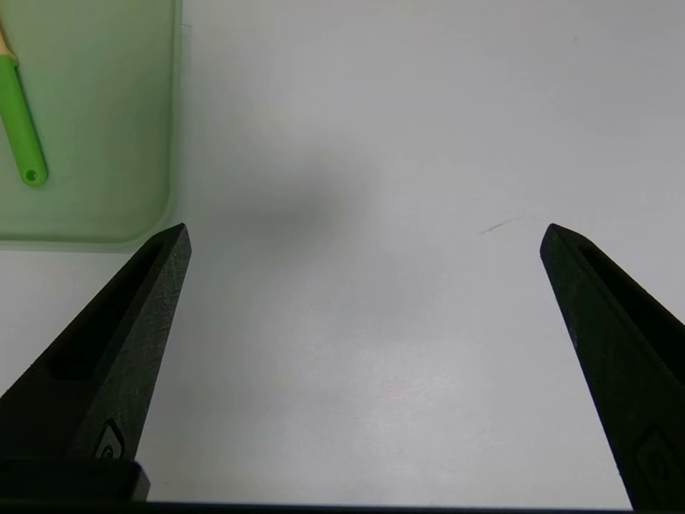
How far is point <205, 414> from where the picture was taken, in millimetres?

282 millimetres

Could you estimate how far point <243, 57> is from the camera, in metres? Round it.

0.29 metres

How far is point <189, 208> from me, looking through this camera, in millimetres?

282 millimetres

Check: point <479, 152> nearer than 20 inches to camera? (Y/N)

Y

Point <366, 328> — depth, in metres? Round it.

0.29 metres

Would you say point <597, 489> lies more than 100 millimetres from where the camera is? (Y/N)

Y

